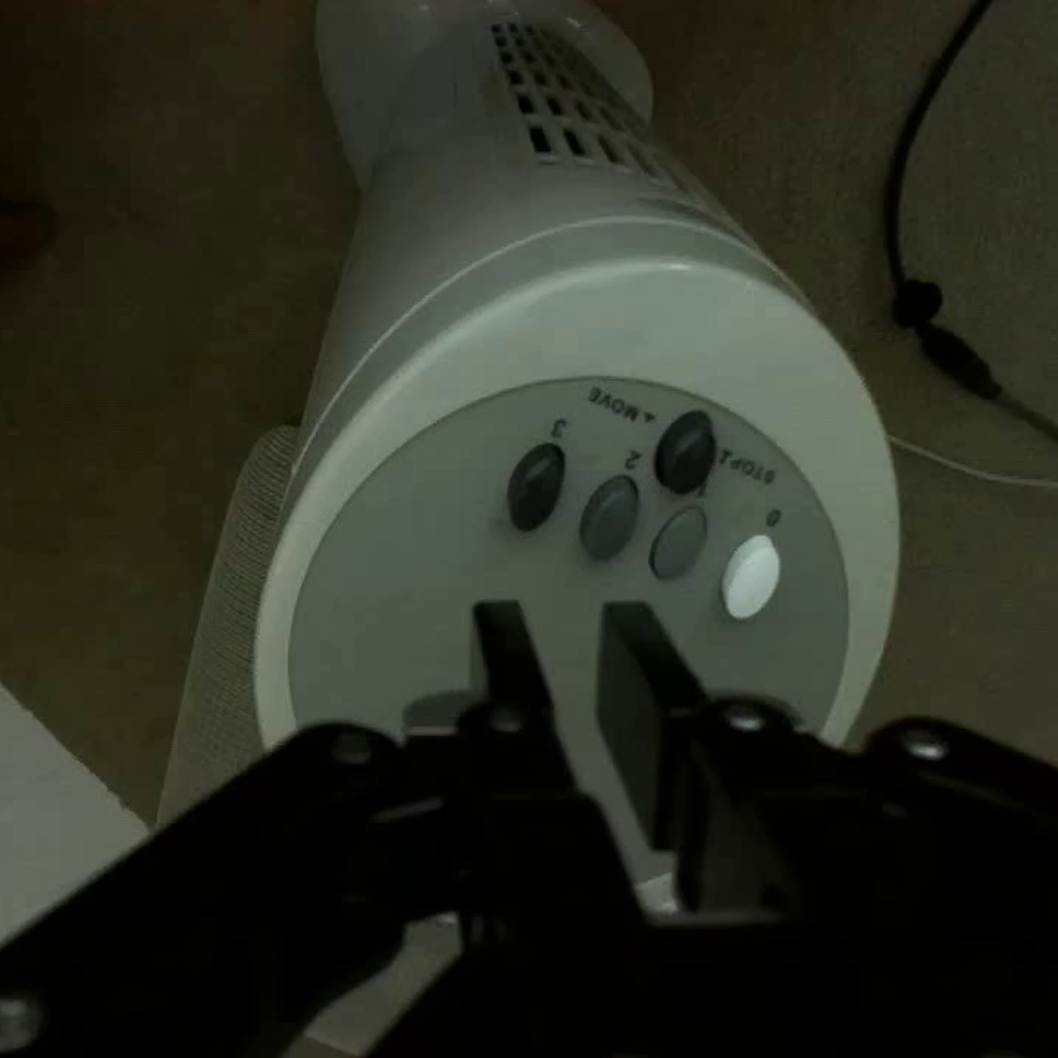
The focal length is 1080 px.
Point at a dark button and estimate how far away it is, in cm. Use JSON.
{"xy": [538, 487], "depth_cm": 22.5}
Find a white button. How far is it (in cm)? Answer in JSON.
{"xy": [750, 578], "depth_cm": 23.6}
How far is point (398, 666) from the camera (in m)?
0.243
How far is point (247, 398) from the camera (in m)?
1.019
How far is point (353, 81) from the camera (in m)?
0.857
